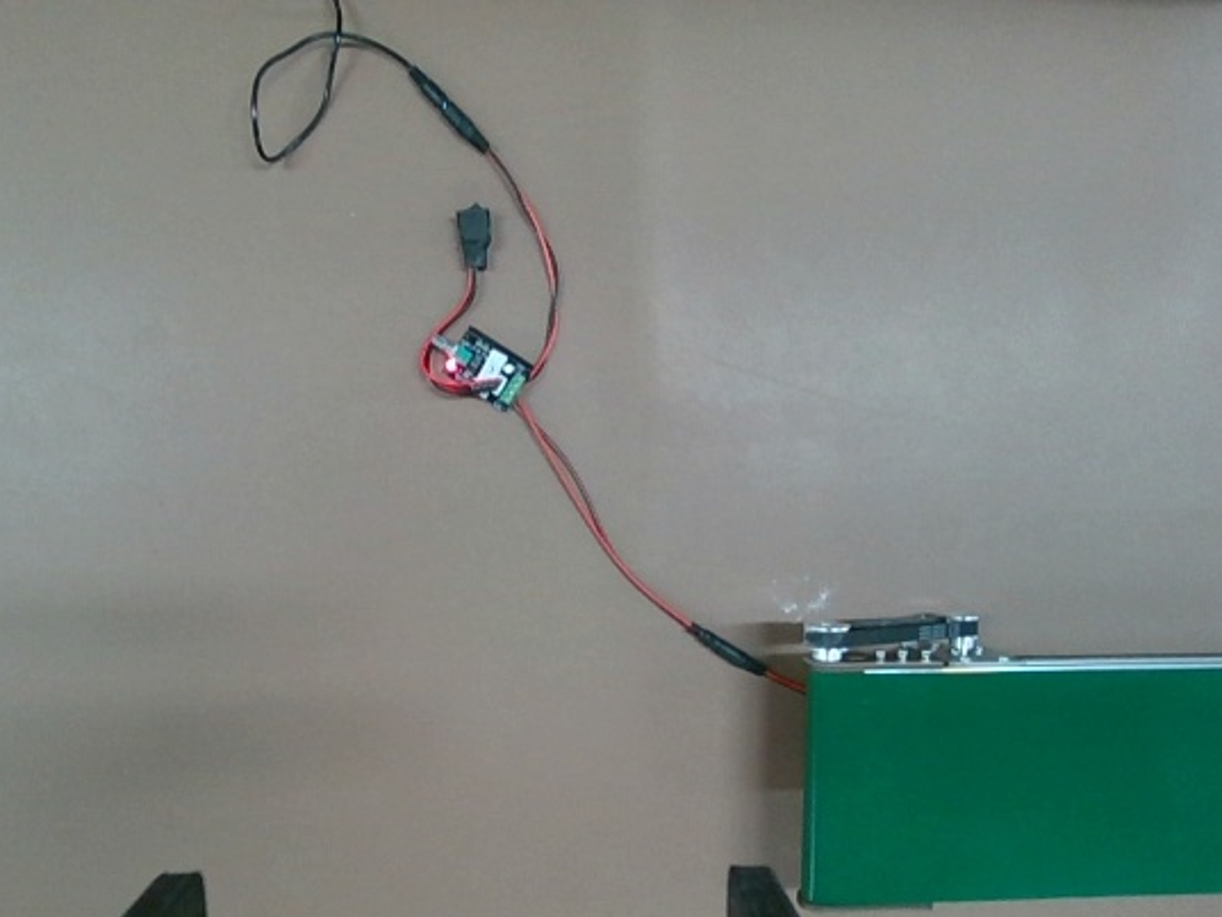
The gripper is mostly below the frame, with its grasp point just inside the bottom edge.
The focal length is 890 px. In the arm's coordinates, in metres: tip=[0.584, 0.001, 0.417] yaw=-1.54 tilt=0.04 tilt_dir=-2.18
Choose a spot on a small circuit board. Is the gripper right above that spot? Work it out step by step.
Small circuit board: pixel (483, 362)
Where the gripper would land: (494, 579)
Error right in the image ≈ -0.003 m
Error up in the image ≈ 0.141 m
Image right, in the arm's axes = (cos(yaw), sin(yaw)) = (cos(-1.54), sin(-1.54)) = (0.031, -1.000)
Image up, in the arm's axes = (-sin(yaw), cos(yaw)) = (1.000, 0.031)
Move = error right × image right + error up × image up = -0.003 × (0.031, -1.000) + 0.141 × (1.000, 0.031) = (0.141, 0.007) m
Target = tip + move = (0.584, 0.001) + (0.141, 0.007) = (0.725, 0.008) m
Distance to move = √(0.141² + 0.007²) = 0.141 m
Lined up (within 0.02 m)? 0.141 ≥ 0.02, so no
